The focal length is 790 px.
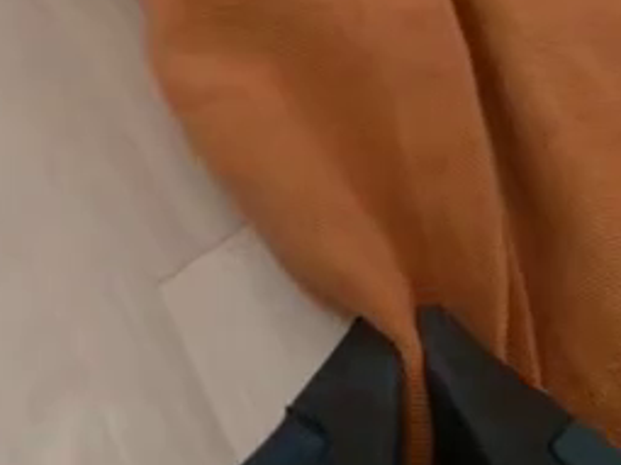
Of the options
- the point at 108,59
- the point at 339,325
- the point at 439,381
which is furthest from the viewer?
the point at 108,59

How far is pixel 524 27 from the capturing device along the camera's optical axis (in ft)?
0.405

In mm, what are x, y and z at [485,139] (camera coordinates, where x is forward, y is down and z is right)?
(116, -14, 26)

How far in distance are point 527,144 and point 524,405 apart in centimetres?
5.2

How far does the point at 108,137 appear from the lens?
0.469ft

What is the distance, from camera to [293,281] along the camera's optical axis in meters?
0.121

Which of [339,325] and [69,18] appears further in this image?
[69,18]

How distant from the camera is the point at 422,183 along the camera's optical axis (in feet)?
0.374

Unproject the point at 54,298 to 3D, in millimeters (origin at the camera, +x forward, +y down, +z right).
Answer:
(133, 11, -43)

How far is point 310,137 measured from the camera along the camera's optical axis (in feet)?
0.400

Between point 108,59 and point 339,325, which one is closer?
point 339,325

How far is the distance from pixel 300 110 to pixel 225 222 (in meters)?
0.022

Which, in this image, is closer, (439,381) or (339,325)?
(439,381)

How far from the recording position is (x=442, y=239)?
0.111m

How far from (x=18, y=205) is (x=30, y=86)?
0.026 m

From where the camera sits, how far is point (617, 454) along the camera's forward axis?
0.068 m

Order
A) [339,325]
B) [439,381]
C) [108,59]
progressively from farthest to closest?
[108,59] > [339,325] > [439,381]

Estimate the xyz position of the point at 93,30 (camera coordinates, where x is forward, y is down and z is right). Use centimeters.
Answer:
(15.4, -3.9, -4.2)

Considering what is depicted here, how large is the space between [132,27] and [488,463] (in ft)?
0.371

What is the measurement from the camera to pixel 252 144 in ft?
0.404

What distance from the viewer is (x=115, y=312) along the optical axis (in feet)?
0.423

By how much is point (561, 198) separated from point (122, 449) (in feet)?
0.245
